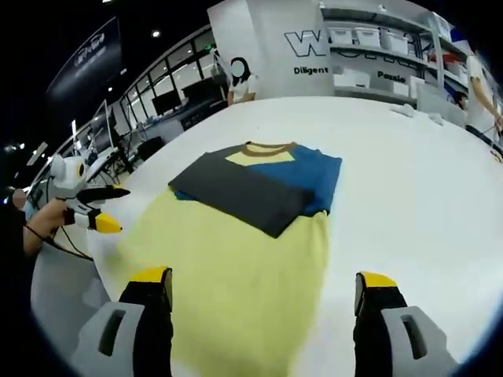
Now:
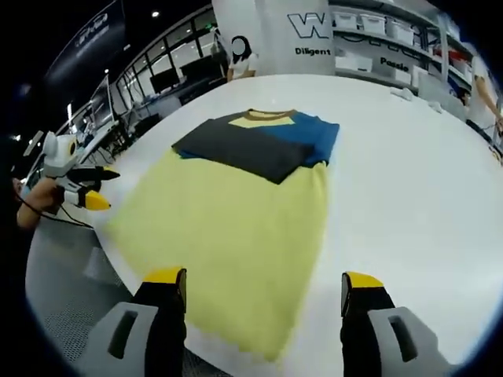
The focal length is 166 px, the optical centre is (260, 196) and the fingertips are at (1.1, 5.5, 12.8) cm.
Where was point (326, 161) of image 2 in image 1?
[327, 210]
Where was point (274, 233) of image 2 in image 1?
[272, 294]
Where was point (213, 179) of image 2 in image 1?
[209, 229]
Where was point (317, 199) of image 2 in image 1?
[317, 253]
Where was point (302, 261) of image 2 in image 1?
[299, 322]
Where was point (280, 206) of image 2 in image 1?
[278, 265]
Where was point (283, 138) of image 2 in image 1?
[281, 181]
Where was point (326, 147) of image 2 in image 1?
[327, 192]
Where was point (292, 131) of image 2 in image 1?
[292, 171]
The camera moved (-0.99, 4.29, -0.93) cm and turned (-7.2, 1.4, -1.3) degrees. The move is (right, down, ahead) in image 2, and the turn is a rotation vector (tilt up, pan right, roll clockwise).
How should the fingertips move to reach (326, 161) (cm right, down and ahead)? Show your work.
Same point in image 1: (327, 210)
Lens distortion: too large to triangulate
Depth ≈ 21.7 cm
Right of the camera ≈ 9.3 cm
Down from the camera ≈ -5.0 cm
Offset = (right, down, depth) − fingertips = (9.3, -5.0, 21.7) − (1.1, 5.5, 12.8) = (8.2, -10.5, 8.9) cm
Between the fingers? no
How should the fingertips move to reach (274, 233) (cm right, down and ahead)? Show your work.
Same point in image 1: (272, 294)
Lens distortion: too large to triangulate
Depth ≈ 17.1 cm
Right of the camera = (x − centre x) × depth / focal length = (274 − 260) × 17.1 / 166 = 1.4 cm
Down from the camera = (y − centre y) × depth / focal length = (233 − 196) × 17.1 / 166 = 3.8 cm
Offset = (right, down, depth) − fingertips = (1.4, 3.8, 17.1) − (1.1, 5.5, 12.8) = (0.3, -1.7, 4.3) cm
Between the fingers? no
